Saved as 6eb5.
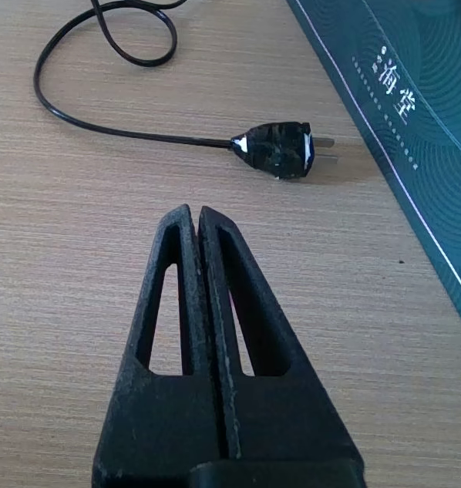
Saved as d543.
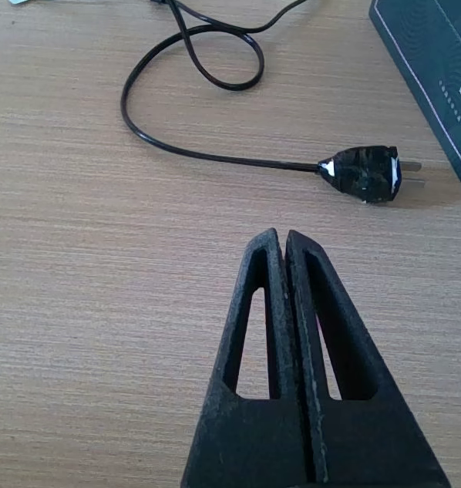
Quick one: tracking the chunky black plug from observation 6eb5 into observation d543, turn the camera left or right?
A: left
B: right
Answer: B
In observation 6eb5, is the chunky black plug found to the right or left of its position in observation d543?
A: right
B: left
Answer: B
